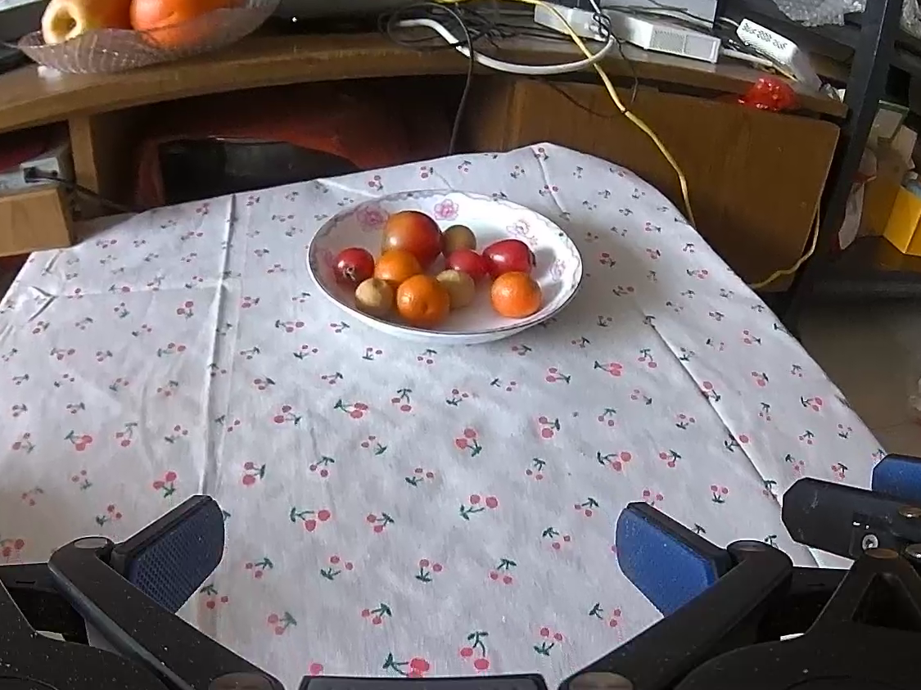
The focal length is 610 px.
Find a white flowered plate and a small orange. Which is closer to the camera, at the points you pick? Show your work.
White flowered plate: pixel (496, 218), depth ≈ 46.1 cm
Small orange: pixel (514, 295), depth ≈ 37.3 cm
Compare the depths: 37.3 < 46.1
Answer: small orange
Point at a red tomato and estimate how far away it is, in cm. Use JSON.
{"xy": [354, 265], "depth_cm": 38.7}
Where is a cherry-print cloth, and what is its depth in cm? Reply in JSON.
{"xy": [423, 509], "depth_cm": 28.8}
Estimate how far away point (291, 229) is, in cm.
48.6
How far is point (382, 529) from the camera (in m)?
0.278
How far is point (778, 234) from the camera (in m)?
0.670
